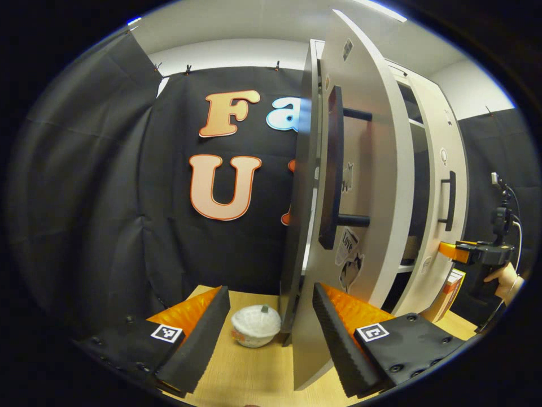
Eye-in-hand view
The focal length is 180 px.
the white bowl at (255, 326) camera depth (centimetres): 36
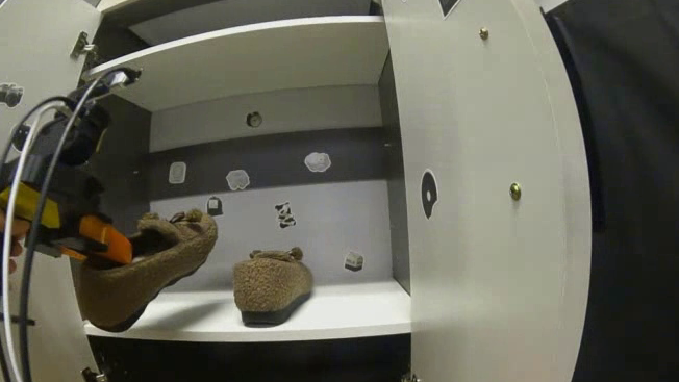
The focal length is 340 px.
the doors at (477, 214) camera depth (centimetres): 20
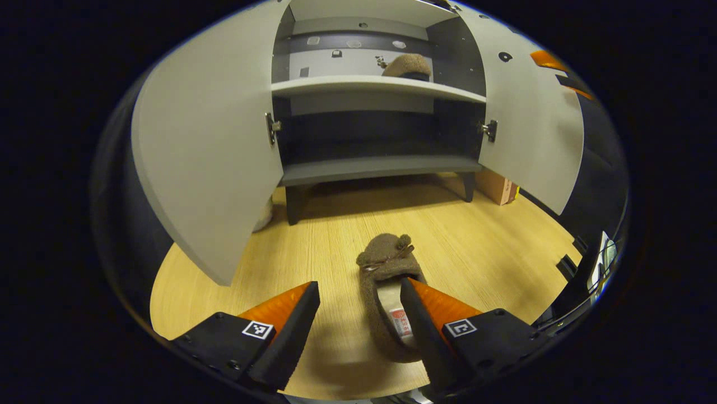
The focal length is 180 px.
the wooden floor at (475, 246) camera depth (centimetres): 31
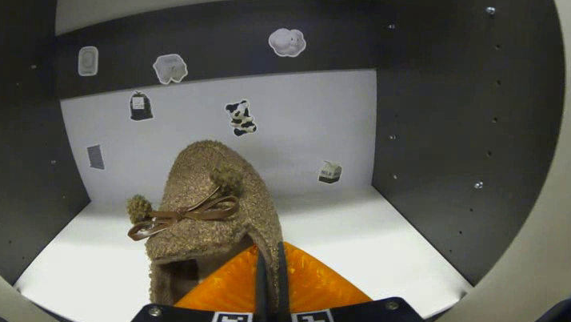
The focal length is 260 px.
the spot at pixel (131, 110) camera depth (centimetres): 33
